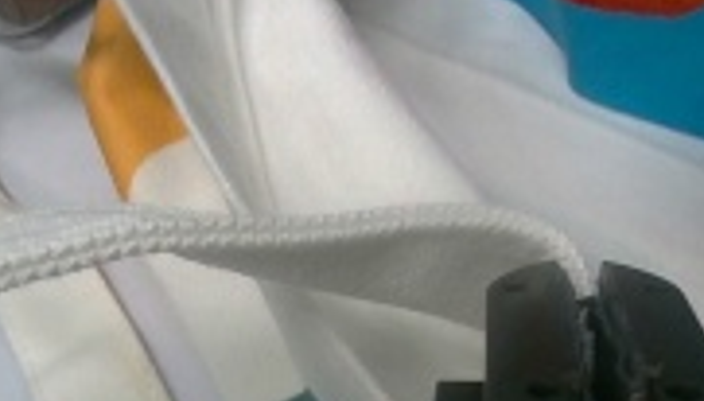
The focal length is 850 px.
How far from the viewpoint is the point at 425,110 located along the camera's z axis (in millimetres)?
229

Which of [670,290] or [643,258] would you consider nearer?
[670,290]

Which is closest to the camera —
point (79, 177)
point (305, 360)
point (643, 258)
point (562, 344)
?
point (562, 344)

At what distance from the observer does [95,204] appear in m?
0.228

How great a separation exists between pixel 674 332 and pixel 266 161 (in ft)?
0.329

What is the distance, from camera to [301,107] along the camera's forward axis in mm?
166

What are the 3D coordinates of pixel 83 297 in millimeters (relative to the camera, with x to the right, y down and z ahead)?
(-59, 22, 199)

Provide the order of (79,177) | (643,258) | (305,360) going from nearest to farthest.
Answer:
(305,360) → (643,258) → (79,177)

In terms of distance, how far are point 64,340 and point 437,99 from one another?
110 mm

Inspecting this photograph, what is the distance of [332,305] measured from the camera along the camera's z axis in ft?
0.440

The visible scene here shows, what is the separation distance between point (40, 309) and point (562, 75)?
0.465 ft

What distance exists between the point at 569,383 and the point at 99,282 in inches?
5.77

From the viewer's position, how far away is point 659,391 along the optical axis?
0.238ft

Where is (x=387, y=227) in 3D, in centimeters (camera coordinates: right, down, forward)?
(0.4, 0.3, 9.9)

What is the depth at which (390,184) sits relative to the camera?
0.497ft

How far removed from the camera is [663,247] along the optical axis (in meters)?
0.181

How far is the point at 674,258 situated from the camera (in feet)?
0.585

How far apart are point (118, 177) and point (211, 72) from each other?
39mm

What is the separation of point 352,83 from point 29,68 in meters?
0.154

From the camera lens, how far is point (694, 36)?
18.7cm

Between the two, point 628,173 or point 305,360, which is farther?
point 628,173

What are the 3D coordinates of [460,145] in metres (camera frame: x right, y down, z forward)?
(0.028, -0.014, 0.217)

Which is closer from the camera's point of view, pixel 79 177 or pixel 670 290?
pixel 670 290
